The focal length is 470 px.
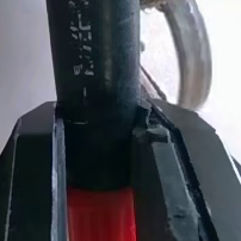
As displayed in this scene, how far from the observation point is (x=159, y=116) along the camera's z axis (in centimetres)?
8.8

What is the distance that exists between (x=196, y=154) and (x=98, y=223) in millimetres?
29

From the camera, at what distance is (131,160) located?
90 millimetres

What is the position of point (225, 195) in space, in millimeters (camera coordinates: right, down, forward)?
(14, 10, 67)

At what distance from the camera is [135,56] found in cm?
8.6

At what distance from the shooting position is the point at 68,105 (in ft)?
0.285

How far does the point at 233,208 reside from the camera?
6.6cm

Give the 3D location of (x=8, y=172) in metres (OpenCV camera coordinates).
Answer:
(-0.016, 0.008, 0.069)

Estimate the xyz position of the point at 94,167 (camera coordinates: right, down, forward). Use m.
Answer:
(-0.005, 0.009, 0.090)

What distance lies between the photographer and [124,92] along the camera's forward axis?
0.087m

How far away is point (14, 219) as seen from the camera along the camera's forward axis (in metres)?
0.062

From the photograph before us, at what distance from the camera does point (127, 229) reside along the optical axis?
0.096 meters

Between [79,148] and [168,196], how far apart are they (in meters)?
0.027

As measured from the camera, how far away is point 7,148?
7.5 centimetres
